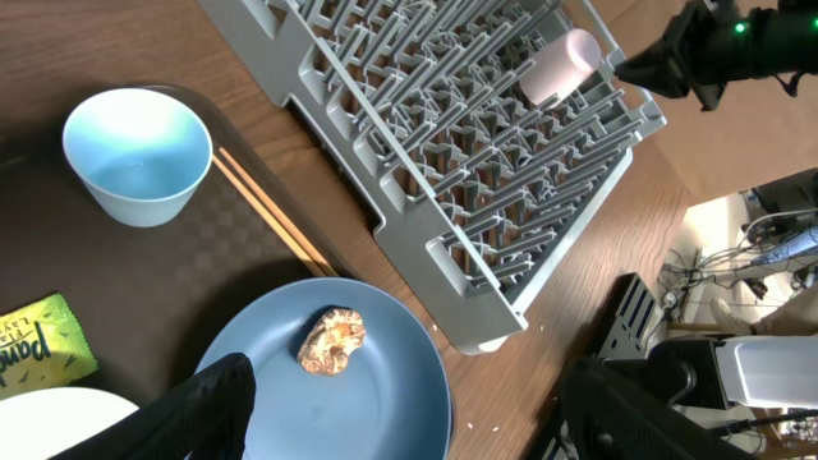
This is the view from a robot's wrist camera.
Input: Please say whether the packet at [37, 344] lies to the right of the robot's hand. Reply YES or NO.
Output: NO.
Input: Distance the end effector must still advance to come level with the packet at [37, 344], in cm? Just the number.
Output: 12.9
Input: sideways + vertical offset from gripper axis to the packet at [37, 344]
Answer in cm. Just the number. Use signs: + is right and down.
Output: -23.5, 10.6
